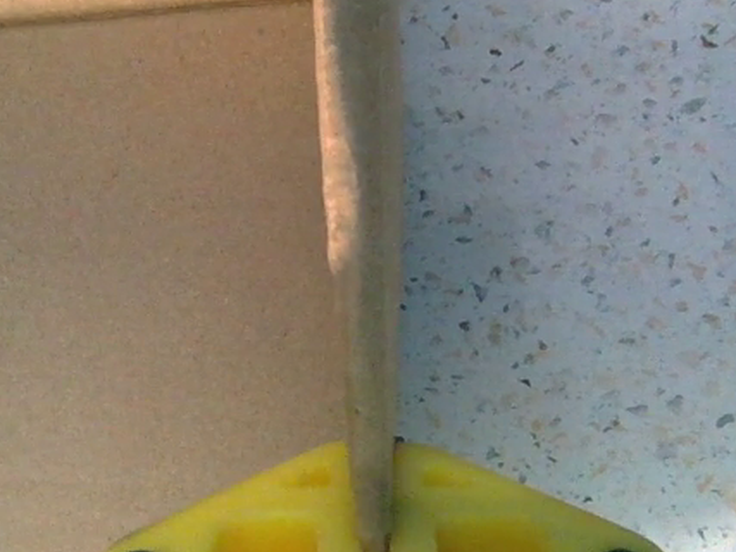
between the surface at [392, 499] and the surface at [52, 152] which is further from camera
The surface at [52, 152]

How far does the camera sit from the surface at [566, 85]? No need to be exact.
13 centimetres

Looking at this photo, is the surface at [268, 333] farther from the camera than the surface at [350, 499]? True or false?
True

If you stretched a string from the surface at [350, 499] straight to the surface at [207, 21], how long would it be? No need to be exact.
9 centimetres

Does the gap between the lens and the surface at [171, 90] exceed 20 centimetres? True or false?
False

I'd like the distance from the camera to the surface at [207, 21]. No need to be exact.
12 centimetres

